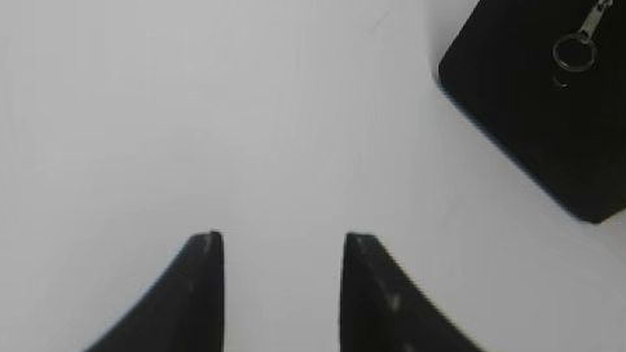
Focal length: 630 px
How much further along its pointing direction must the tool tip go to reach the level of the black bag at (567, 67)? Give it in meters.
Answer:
0.283 meters
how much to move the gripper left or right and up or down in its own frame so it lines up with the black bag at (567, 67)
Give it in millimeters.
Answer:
right: 179 millimeters, down: 42 millimeters
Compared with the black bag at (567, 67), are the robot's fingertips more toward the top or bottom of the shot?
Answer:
bottom
